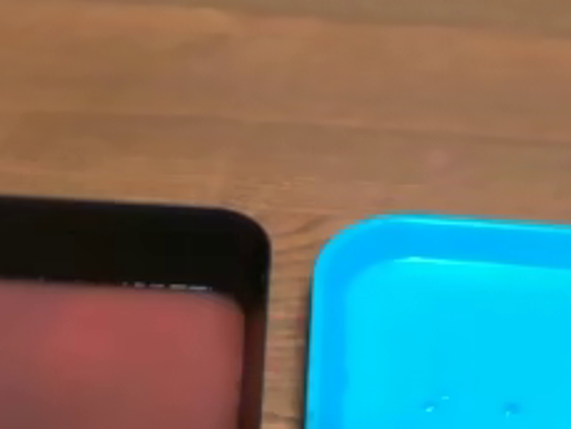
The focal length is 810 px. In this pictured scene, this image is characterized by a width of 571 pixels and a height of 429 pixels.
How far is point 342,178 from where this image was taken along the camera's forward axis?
17.17 inches

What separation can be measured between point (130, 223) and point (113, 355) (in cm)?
5.3

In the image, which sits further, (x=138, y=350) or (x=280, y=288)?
(x=280, y=288)

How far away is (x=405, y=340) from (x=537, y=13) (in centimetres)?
36.8

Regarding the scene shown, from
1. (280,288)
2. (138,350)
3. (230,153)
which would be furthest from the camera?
(230,153)

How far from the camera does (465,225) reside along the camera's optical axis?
0.378 meters

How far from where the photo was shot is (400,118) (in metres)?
0.492

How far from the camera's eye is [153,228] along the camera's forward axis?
1.106 ft

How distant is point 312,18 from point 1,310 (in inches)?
13.91

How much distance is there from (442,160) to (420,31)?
180 millimetres

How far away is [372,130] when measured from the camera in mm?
477

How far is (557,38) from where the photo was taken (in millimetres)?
599

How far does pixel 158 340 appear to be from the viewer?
0.330 metres

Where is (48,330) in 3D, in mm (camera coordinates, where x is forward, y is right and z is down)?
(330, -93, 45)

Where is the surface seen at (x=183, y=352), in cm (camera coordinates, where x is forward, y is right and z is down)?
(32.6, -3.9, 5.3)

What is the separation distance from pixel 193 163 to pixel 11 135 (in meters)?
0.105

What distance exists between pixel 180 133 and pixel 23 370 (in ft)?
0.610

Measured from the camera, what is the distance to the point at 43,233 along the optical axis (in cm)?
34.0

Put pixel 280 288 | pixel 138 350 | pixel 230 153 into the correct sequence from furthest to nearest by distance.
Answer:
pixel 230 153
pixel 280 288
pixel 138 350

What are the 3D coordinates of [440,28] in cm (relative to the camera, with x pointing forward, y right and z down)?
(60.4, 11.8, -14.2)

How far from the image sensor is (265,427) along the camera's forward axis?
303 millimetres

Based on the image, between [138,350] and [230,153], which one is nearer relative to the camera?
[138,350]
